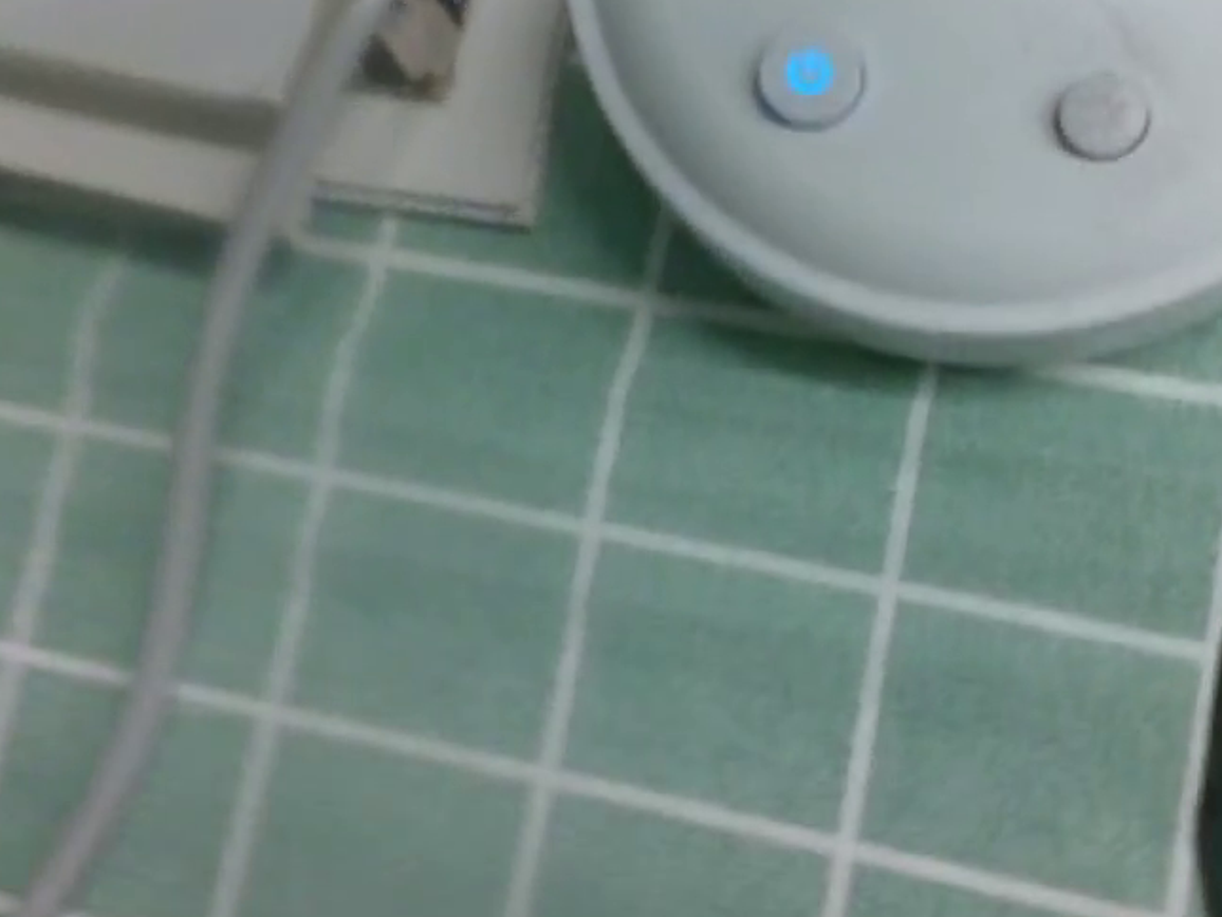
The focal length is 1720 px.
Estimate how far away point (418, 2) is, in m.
0.29
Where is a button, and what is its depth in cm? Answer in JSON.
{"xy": [811, 69], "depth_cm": 25.0}
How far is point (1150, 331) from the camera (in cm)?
24.9
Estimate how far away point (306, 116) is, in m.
0.26
